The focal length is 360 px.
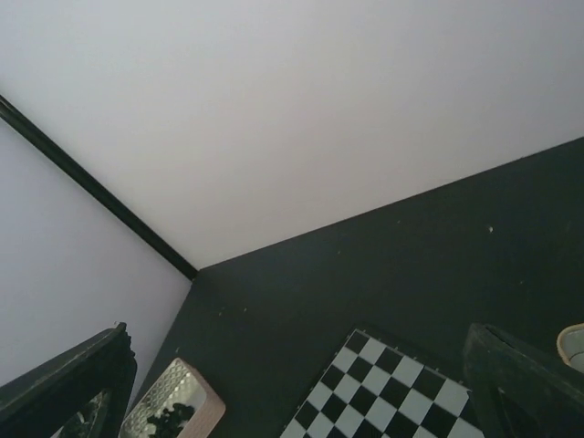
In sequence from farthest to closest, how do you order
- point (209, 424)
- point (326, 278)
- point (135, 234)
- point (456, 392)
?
point (135, 234)
point (326, 278)
point (209, 424)
point (456, 392)

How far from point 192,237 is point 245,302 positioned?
305mm

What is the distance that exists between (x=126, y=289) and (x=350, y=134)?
0.713 metres

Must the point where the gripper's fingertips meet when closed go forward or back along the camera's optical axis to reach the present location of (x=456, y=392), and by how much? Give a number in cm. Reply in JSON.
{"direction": "forward", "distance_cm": 31.2}

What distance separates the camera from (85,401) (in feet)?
0.250

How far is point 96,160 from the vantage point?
91.0 cm

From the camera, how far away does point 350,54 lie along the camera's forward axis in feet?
1.962

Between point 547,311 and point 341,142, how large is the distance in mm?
444

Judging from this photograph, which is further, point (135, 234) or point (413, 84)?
point (135, 234)

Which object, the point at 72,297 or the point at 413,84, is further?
the point at 72,297

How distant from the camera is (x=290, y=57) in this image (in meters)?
0.623

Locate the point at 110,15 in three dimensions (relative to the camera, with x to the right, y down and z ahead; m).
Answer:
(-0.325, -0.376, 0.647)

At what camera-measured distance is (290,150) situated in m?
0.755

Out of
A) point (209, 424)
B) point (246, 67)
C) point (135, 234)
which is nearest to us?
point (209, 424)

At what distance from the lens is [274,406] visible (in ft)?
1.865

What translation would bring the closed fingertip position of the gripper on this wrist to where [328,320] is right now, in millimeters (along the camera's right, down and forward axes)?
(67, 143, 532)

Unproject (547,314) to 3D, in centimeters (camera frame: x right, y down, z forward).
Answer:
(31.0, 11.2, 42.1)

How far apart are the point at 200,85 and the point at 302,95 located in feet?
0.673

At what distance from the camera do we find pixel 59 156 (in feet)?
2.960

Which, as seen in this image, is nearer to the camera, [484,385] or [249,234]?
[484,385]

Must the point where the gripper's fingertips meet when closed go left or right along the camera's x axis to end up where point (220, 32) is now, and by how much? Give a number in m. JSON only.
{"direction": "left", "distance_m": 0.122}

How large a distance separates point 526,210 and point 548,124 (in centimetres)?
18.0

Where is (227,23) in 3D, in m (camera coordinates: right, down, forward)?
(-0.104, -0.338, 0.609)

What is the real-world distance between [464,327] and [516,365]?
45.8 centimetres

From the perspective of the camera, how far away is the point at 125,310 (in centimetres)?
94.0

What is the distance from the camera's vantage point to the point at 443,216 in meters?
0.637

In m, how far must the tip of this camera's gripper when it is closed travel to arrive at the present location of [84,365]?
0.050
